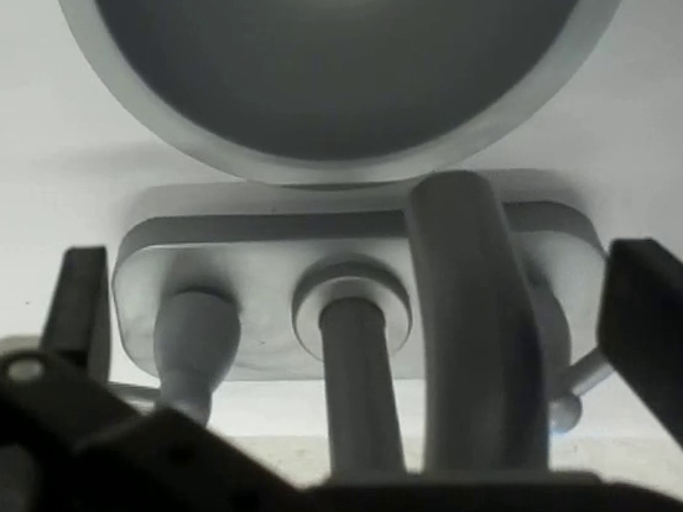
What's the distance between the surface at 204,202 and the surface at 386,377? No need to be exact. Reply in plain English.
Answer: I get 8 centimeters.
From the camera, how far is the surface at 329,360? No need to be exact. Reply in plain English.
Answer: About 27 centimeters.
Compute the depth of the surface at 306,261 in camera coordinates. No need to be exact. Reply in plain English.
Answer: Its depth is about 29 centimeters.
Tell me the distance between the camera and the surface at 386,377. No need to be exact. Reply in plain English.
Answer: The surface at 386,377 sits about 26 centimeters away.
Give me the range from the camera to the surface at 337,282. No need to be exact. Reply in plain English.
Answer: Close to 28 centimeters.
